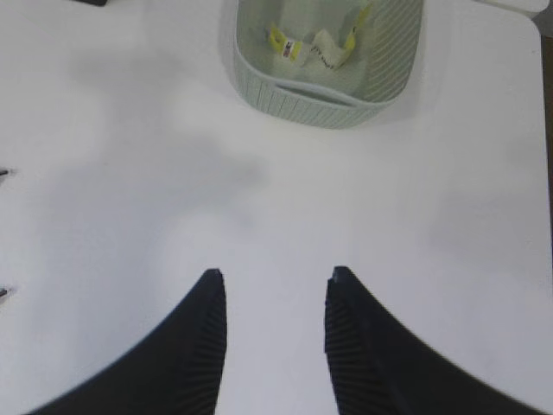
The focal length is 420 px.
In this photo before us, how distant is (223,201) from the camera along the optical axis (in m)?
0.384

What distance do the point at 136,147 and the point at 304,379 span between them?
24.8cm

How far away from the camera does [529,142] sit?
1.500 ft

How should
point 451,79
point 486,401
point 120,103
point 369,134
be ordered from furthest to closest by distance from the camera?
point 451,79 → point 369,134 → point 120,103 → point 486,401

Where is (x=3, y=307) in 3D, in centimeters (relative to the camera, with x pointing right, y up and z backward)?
(-21.4, -9.0, -33.3)

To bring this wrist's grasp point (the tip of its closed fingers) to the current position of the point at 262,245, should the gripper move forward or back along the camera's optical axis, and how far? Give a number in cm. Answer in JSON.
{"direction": "forward", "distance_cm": 25.8}

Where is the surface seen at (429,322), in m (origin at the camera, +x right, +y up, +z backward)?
(0.137, -0.119, -0.386)

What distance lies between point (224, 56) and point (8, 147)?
0.210 metres

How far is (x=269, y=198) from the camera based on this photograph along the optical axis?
392 mm

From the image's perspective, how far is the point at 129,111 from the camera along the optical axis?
0.392 metres

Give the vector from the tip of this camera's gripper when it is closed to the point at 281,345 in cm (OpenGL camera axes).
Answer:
(0.4, -10.5, -23.9)

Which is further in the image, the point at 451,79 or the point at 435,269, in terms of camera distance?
the point at 451,79

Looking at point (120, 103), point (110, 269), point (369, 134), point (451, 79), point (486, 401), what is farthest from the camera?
point (451, 79)

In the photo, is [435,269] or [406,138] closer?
[435,269]

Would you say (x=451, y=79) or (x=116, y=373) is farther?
(x=451, y=79)

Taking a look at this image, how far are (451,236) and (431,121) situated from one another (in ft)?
0.397

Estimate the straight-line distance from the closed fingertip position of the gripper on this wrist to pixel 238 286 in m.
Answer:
0.254

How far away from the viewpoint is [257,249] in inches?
14.87

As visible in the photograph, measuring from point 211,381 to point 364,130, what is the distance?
363 mm

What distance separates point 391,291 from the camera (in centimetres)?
38.8

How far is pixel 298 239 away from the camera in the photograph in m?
0.387

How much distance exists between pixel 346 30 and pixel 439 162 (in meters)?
0.169

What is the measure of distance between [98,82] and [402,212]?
311 mm

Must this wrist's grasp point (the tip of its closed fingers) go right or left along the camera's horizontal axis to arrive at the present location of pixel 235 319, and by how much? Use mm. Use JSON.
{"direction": "left", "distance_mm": 35}

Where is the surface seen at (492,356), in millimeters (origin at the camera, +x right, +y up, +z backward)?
(194, -150, -387)

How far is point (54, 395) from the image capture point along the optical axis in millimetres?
323

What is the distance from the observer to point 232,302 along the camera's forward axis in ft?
1.189
